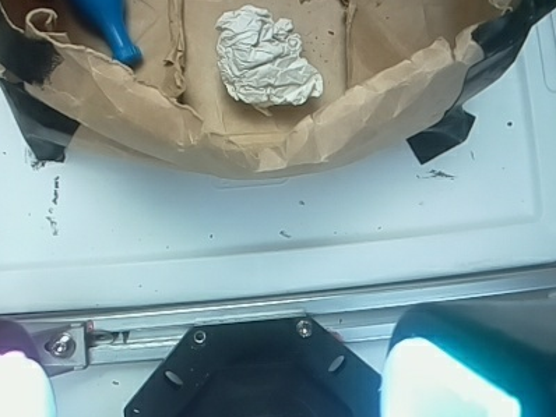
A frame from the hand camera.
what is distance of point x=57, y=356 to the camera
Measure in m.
Roughly 0.26 m.
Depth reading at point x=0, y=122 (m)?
0.26 m or so.
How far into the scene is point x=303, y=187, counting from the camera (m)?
0.29 m, roughly.
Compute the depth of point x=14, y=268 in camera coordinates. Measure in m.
About 0.26 m from the camera.
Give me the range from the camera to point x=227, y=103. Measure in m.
Close to 0.28 m.
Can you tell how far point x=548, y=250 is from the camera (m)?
Approximately 0.31 m.
